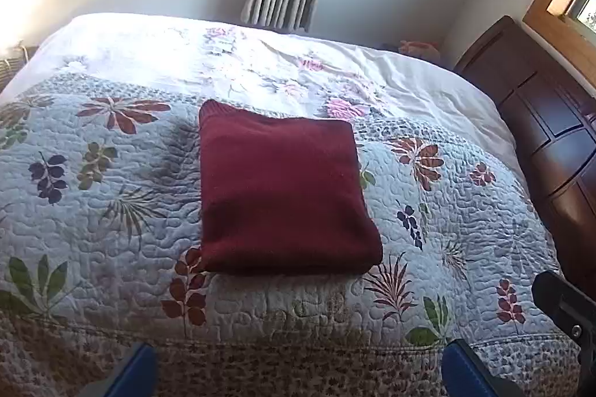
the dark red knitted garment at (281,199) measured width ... 21.6 centimeters
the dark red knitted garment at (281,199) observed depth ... 44.8 centimeters
